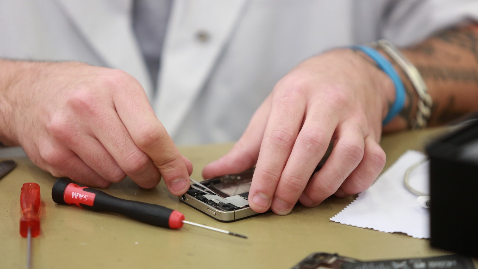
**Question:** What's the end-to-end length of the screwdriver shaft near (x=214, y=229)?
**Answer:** about 4.5 cm

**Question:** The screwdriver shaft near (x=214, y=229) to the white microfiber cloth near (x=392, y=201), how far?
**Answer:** about 15.4 cm

